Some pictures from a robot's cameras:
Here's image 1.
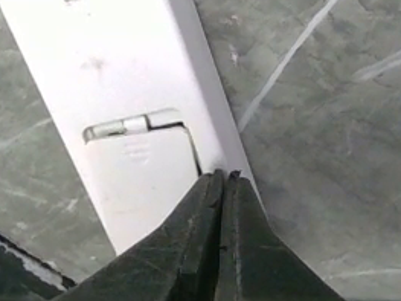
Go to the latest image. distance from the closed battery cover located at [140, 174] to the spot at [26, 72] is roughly 1.6 in
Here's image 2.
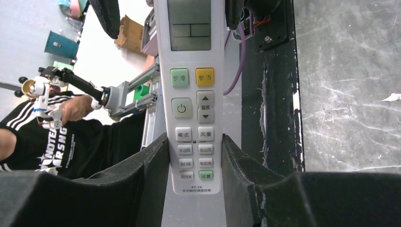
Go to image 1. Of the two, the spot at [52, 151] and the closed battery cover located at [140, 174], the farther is the spot at [52, 151].
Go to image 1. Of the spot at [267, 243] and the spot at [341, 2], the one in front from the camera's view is the spot at [267, 243].
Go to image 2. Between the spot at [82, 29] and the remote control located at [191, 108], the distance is 119.7 in.
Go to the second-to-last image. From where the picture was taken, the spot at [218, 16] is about 6.0 in away.
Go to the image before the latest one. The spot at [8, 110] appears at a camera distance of 6.9 in.
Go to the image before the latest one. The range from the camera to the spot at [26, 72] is 6.7 in.
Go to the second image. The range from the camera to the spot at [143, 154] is 4.0 in.
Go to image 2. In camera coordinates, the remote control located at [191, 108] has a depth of 4.8 in.
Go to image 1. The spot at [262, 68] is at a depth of 6.2 in.
